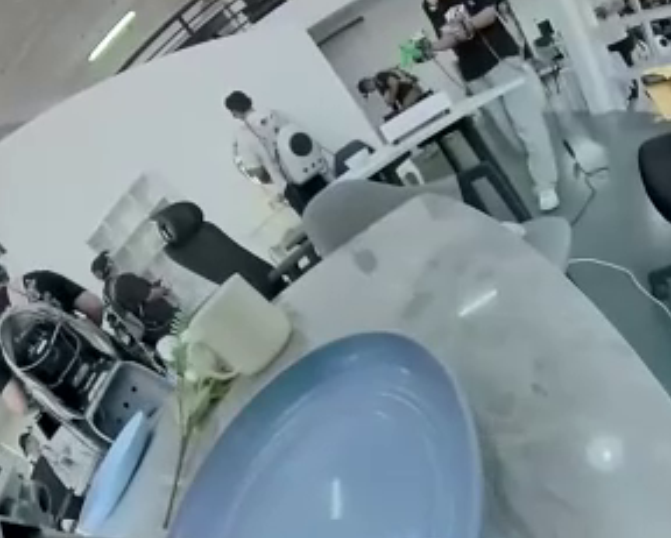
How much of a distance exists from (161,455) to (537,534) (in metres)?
0.551

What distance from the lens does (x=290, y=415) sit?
8.66 inches

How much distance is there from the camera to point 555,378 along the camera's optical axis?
13.7 cm

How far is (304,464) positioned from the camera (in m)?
0.189

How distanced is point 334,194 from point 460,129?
577mm

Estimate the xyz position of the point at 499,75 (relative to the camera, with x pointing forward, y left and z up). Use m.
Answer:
(1.687, -0.755, 1.052)

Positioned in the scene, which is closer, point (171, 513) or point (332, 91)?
point (171, 513)

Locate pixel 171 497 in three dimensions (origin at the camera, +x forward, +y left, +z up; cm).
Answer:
(35.2, 20.3, -23.5)

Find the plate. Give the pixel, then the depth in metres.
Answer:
(320, 462), 0.179 metres

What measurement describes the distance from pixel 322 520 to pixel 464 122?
1.311 metres

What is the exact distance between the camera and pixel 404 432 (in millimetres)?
146

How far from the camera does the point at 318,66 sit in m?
3.442

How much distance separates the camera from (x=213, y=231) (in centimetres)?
180.5

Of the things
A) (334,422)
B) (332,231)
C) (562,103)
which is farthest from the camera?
(562,103)

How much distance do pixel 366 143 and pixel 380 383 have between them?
372.1 cm

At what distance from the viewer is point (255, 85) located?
11.419ft

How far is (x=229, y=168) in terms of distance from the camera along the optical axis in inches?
145.21

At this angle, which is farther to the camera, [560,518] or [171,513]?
[171,513]
